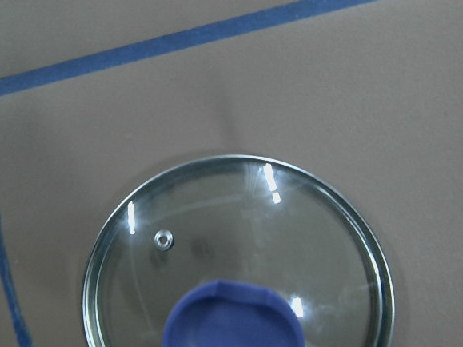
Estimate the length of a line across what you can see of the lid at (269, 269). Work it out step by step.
Physical size ≈ 17.0 cm
Edges: (87, 269), (387, 269)
Size in the image = 387 - 87 = 300 px
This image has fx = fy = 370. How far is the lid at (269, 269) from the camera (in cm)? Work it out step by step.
Depth = focal length × physical size / size in the image = 370 × 17.0 / 300 = 21.0 cm
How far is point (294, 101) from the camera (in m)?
0.207
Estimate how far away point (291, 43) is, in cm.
20.5
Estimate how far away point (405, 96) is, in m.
0.203
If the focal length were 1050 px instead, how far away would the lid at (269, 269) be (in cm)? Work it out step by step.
Depth = focal length × physical size / size in the image = 1050 × 17.0 / 300 = 59.5 cm
